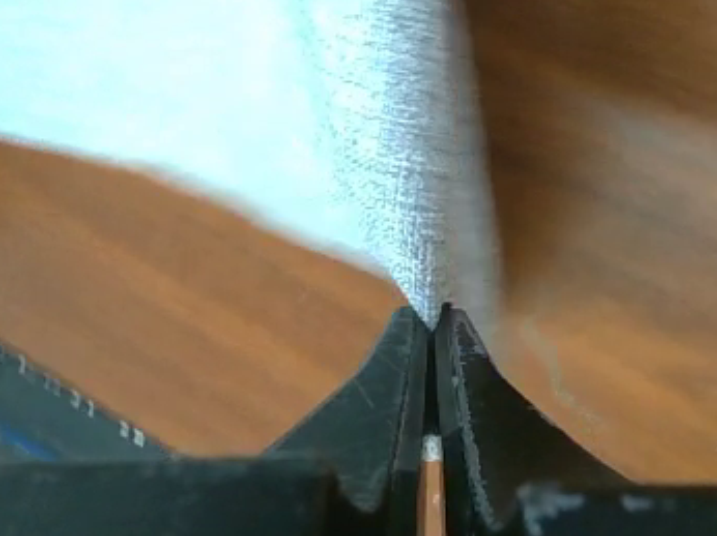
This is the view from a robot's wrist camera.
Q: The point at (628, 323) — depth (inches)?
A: Roughly 8.6 in.
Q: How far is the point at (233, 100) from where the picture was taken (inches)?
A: Roughly 9.4 in.
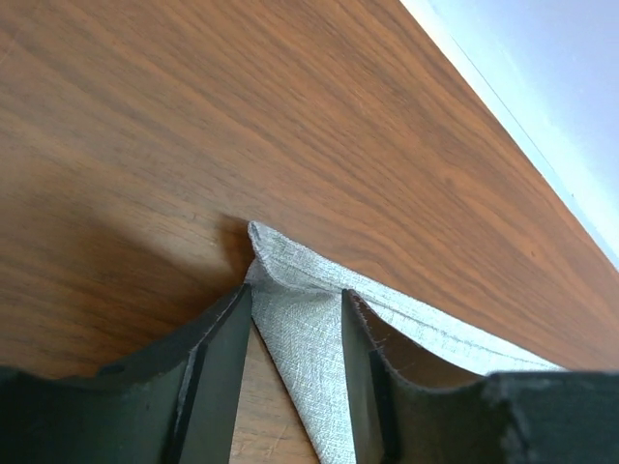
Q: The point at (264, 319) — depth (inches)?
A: Roughly 6.2 in.
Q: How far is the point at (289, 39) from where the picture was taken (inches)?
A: Roughly 6.3 in.
